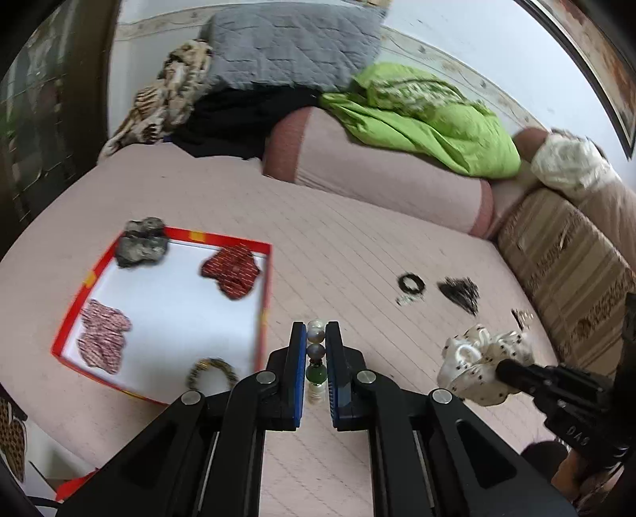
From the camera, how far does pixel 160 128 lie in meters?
0.579

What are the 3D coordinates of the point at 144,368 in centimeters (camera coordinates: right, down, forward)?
(-19.2, 11.5, 20.6)

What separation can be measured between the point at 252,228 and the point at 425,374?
0.394 m

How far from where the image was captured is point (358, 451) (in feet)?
0.696

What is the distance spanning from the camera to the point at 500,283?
1.838ft

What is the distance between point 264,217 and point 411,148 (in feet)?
1.561

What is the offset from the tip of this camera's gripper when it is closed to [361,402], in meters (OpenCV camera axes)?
(0.015, 0.010, -0.060)

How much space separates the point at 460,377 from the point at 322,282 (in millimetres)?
275

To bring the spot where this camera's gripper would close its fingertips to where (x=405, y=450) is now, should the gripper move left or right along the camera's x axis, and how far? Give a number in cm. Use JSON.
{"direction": "right", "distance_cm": 2.3}

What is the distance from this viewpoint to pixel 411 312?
40.1 cm

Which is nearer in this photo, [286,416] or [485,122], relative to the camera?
[286,416]

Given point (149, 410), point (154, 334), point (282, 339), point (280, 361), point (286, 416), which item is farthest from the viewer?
point (282, 339)

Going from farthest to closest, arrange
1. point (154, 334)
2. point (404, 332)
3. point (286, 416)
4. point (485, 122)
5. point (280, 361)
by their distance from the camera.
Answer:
1. point (485, 122)
2. point (404, 332)
3. point (154, 334)
4. point (280, 361)
5. point (286, 416)

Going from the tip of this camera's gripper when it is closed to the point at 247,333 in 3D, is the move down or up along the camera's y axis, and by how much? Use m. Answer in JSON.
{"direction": "down", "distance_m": 0.049}

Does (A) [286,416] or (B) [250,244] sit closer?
(A) [286,416]

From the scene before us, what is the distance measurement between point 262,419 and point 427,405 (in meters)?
0.054

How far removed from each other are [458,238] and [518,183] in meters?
0.381

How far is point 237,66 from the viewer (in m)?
0.535

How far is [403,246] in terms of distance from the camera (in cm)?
54.7

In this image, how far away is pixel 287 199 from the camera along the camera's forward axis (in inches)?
22.32

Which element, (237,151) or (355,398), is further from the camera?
(237,151)

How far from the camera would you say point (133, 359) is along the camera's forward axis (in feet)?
0.678

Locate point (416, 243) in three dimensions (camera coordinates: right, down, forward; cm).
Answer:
(25.2, -5.7, 57.8)

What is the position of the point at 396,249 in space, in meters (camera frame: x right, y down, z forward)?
(0.179, -0.038, 0.529)

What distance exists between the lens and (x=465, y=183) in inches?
26.55

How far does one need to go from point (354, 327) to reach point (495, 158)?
76.1 centimetres

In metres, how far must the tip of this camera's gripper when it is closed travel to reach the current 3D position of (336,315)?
0.231
